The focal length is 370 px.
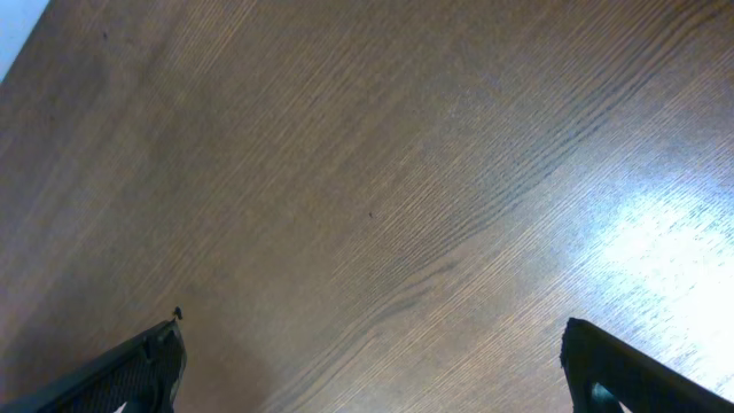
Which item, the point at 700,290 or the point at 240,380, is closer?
the point at 700,290

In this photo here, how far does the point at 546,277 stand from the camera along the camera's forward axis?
0.33 meters

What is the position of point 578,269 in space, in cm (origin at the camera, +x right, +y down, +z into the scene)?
(18.7, 5.5, 32.2)

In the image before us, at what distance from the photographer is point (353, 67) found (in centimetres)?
31.5

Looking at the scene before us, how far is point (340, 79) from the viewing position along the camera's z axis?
318 mm

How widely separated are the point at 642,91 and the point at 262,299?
1.233 ft

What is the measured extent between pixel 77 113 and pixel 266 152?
7.55 inches

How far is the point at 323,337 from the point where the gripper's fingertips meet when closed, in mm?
286

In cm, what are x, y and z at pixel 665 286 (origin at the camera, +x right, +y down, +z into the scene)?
(25.9, 6.9, 31.5)

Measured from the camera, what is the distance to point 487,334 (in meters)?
0.34

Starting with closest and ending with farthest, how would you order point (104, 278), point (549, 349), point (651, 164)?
point (651, 164)
point (549, 349)
point (104, 278)

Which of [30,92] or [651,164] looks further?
[30,92]

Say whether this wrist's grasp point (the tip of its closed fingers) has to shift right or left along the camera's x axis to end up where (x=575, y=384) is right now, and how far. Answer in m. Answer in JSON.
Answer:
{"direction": "right", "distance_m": 0.051}

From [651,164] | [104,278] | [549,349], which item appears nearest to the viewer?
[651,164]

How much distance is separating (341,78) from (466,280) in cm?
20.9

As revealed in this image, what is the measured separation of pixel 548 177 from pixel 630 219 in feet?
0.25

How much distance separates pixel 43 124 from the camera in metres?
0.36

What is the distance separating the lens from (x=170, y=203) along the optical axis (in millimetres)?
358

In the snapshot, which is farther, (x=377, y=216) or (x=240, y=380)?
(x=240, y=380)

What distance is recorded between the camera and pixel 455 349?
34.8cm

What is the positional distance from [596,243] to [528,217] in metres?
0.06

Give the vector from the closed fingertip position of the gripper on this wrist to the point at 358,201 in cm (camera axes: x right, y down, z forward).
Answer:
(-0.4, -3.8, 24.0)

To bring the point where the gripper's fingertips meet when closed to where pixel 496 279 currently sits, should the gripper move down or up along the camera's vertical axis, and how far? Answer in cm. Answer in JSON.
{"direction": "down", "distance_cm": 3.1}

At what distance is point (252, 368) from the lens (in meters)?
0.38

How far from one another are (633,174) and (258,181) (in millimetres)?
321

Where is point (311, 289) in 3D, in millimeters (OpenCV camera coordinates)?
(-50, 81, 355)

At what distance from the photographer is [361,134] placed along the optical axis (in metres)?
0.32
